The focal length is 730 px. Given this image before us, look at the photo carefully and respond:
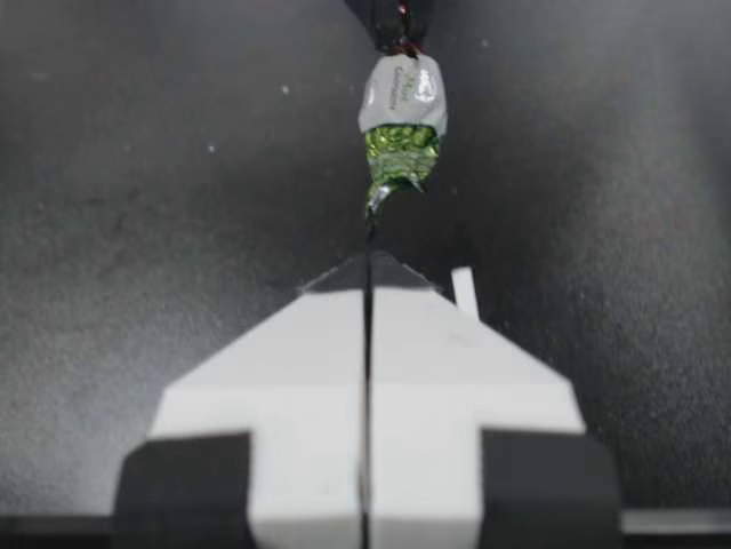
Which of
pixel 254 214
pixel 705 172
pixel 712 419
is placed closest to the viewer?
pixel 712 419

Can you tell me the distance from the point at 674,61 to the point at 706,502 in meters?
0.236

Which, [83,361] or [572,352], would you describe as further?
[83,361]

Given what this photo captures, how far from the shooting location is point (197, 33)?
0.488 meters

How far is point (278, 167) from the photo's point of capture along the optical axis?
0.418 m

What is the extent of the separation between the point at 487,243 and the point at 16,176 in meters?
0.301

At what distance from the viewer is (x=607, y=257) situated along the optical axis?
1.139ft

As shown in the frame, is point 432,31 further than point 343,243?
Yes

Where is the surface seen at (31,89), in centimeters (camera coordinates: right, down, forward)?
(-22.7, -13.4, 49.7)

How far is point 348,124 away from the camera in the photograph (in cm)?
42.3

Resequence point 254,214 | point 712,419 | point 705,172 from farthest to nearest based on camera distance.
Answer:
point 254,214 > point 705,172 > point 712,419

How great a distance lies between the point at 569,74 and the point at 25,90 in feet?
1.177

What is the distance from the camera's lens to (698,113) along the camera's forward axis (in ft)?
1.231

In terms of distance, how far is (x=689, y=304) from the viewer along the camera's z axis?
328 millimetres

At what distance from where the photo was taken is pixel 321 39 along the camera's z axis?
0.460m

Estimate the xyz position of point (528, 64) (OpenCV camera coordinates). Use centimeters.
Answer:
(9.5, -12.6, 41.5)

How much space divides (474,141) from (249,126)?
136mm

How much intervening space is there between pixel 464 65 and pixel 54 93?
0.904 feet

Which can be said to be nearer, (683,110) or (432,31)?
(683,110)

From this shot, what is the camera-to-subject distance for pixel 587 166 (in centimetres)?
37.4

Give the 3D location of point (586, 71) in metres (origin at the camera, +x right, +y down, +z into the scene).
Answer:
(0.124, -0.119, 0.404)

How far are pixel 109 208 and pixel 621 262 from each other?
288mm

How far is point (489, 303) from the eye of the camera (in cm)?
34.8
